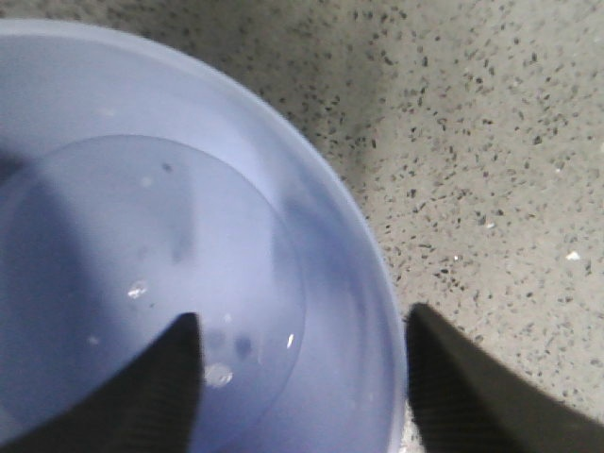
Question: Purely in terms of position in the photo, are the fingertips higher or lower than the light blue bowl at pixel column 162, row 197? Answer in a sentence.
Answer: The fingertips are lower in the photo.

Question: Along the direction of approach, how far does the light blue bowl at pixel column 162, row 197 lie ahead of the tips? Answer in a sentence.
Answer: Along the gripper's pointing direction, the light blue bowl at pixel column 162, row 197 lies ahead of the fingertips by 5.0cm.

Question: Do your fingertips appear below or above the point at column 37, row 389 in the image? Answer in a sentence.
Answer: In the image, the fingertips are above the point at column 37, row 389.

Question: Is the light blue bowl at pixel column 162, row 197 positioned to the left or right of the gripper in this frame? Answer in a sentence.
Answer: The lateral correction needed for the light blue bowl at pixel column 162, row 197 is to the left.

